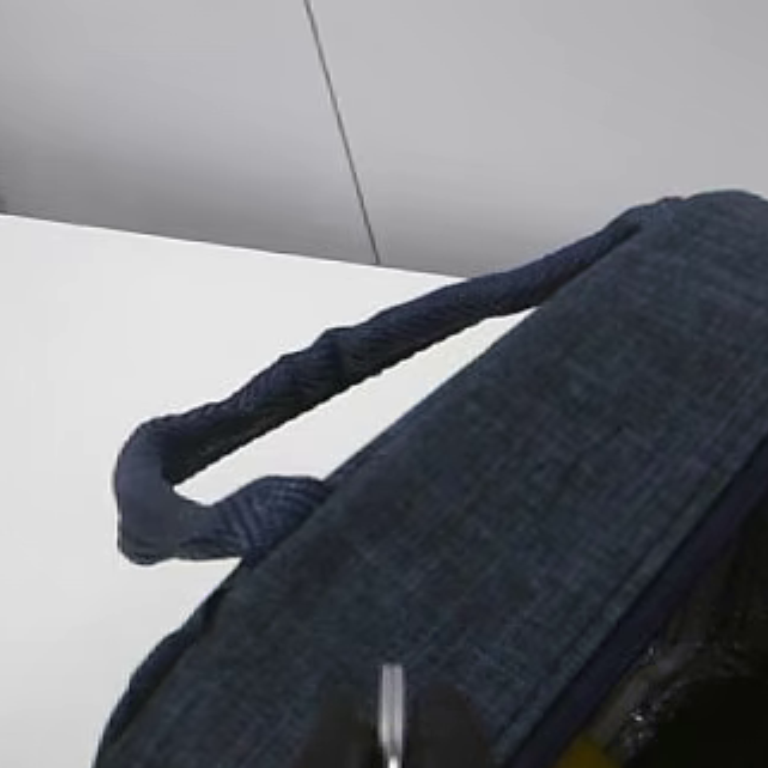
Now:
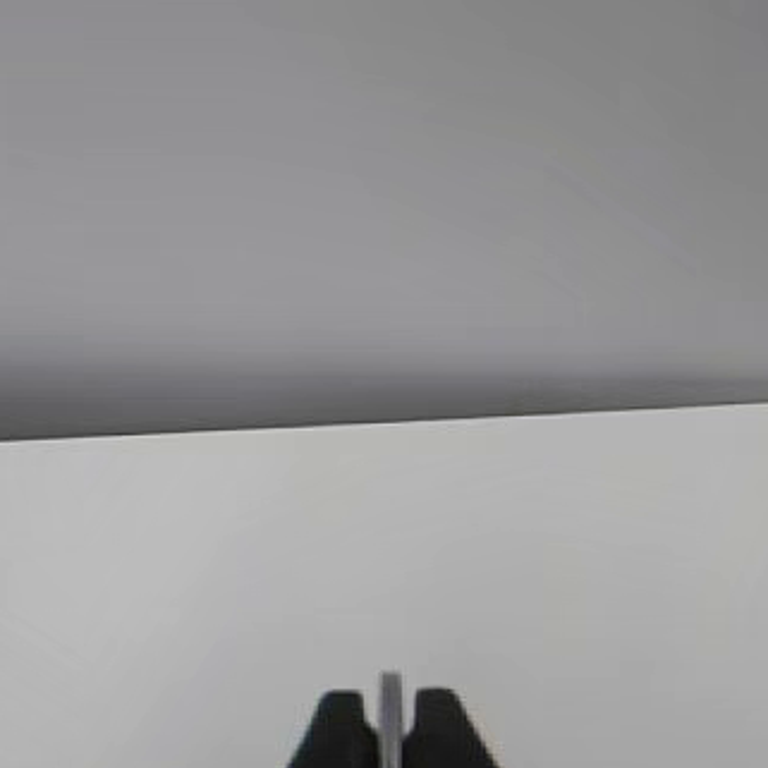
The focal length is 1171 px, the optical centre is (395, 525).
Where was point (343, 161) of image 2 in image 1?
out of view
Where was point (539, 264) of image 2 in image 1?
out of view
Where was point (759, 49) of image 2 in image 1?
out of view
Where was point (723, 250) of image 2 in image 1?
out of view
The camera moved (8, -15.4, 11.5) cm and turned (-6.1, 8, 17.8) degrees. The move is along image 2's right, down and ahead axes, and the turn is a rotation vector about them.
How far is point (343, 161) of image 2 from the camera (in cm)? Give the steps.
Same point in image 1: out of view, so can't triangulate
Depth by eye ≈ 31.7 cm
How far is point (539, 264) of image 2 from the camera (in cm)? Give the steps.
Same point in image 1: out of view, so can't triangulate
Depth by eye ≈ 33.5 cm
